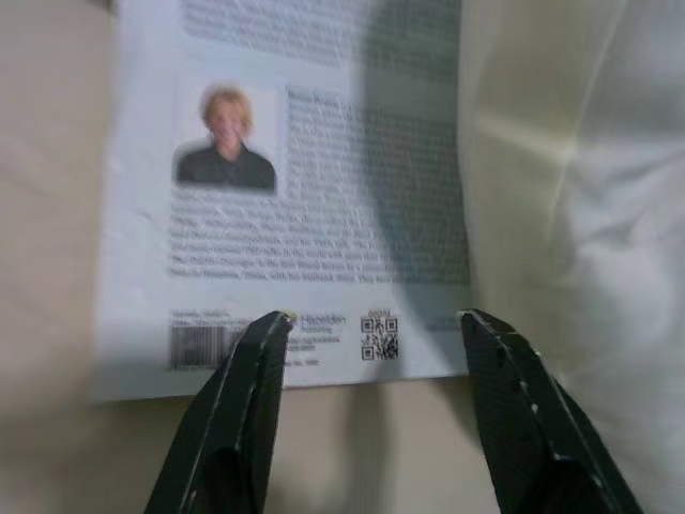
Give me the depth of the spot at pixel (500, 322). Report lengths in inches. 3.9 in
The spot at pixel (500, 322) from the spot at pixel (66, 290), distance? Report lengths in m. 0.115 m
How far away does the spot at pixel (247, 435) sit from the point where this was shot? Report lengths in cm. 7.1 cm
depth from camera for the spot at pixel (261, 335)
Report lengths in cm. 9.0 cm
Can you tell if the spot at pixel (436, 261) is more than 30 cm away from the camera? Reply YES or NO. NO
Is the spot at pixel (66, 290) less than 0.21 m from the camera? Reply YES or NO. YES
